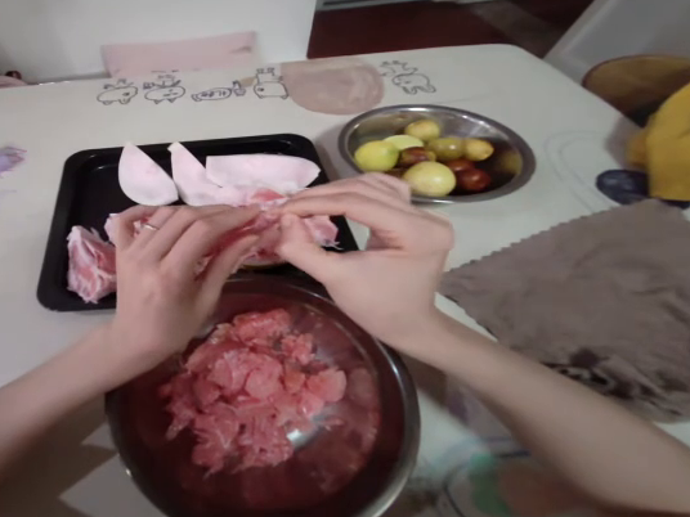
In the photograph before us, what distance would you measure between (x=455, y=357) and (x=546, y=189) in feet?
1.291

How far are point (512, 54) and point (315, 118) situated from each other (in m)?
0.395

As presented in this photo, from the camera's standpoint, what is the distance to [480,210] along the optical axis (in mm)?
549

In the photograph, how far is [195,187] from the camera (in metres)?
0.455

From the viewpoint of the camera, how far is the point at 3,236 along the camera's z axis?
383mm

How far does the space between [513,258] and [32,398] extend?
47.3 cm

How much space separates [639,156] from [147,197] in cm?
60.0

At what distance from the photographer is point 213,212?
23.4 centimetres

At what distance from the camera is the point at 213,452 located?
33.6 centimetres

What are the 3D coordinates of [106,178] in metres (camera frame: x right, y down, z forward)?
(-0.288, -0.128, 0.438)

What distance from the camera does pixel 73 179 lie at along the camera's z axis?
0.413 m

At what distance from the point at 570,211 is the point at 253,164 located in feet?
1.176

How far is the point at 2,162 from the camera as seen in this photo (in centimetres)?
42.0

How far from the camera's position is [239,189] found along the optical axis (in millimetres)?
426

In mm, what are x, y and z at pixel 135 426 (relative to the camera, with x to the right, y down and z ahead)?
(-154, 168, 305)

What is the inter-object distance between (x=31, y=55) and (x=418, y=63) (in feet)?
3.246

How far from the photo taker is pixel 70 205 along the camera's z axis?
1.298 ft

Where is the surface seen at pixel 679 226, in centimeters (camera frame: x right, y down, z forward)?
(32.9, -5.8, 58.8)
